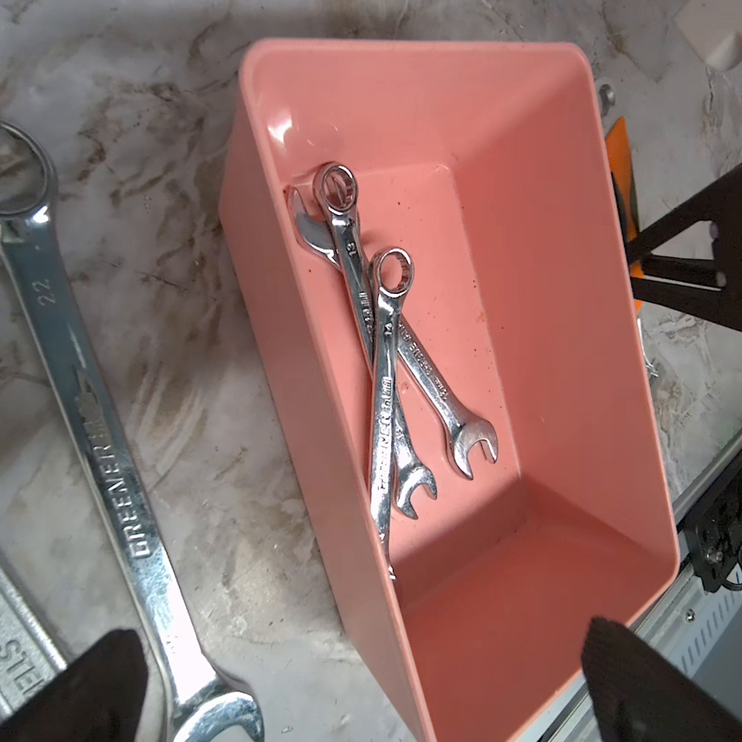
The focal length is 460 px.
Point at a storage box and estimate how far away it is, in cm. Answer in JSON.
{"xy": [462, 129], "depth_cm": 22.2}
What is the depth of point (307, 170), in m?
0.206
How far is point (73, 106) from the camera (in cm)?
17.4
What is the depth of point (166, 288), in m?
0.190
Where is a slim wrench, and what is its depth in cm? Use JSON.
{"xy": [334, 180], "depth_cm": 21.3}
